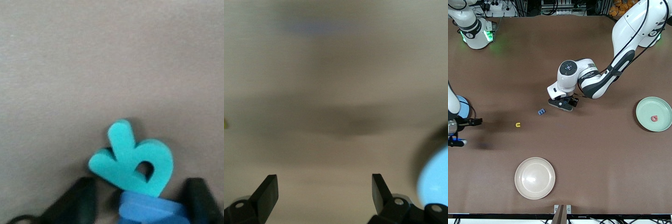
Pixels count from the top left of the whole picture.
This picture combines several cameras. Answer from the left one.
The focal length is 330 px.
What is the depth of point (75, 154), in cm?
14.9
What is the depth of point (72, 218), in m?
0.13
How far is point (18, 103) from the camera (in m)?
0.15
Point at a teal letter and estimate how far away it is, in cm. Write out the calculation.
Pixel: (133, 161)
Edges: (112, 147), (168, 182)
Span in pixels = √((168 − 112)² + (182 − 147)²) = 66 px
Physical span ≈ 2.9 cm
Depth = focal length × physical span ÷ span in pixels = 330 × 2.9 ÷ 66 = 14.5 cm
